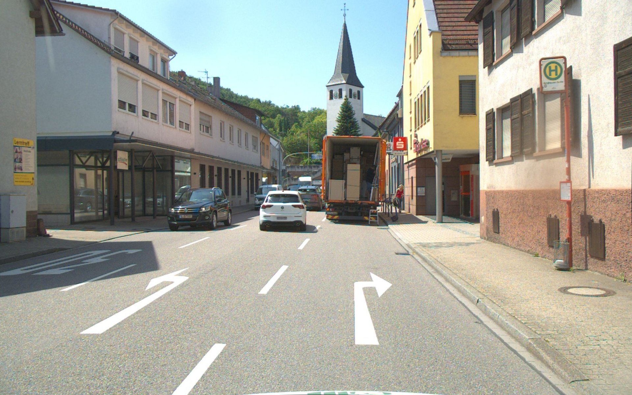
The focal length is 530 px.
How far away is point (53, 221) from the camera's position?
22.7m

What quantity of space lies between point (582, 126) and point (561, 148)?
86cm

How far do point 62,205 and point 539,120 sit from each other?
768 inches

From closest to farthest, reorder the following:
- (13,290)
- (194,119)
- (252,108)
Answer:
(13,290) → (194,119) → (252,108)

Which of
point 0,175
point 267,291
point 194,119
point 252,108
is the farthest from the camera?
point 252,108

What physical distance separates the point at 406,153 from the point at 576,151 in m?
22.7

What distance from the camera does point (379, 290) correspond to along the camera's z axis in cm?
840

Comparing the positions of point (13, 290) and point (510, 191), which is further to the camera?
point (510, 191)

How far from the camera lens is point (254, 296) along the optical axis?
7.81 m

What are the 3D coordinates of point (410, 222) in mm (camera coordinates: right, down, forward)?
(4035, 1208, 23939)

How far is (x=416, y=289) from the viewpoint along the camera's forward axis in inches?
339

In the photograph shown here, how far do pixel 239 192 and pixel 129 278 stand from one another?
115 ft

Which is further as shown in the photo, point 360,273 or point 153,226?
point 153,226

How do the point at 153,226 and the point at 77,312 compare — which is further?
the point at 153,226

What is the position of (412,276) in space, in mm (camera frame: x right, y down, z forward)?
(1698, 1452, 9897)

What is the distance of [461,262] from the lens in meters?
11.0

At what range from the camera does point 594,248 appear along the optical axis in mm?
9343

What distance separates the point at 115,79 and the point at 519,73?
1681 centimetres

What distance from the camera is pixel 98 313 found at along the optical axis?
6.71 m

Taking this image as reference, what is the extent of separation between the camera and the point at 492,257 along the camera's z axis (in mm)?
11479

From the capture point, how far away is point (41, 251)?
14.1 metres

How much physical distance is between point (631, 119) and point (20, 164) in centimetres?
1659

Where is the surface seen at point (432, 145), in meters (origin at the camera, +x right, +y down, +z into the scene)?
(5.01, -2.09, 24.01)
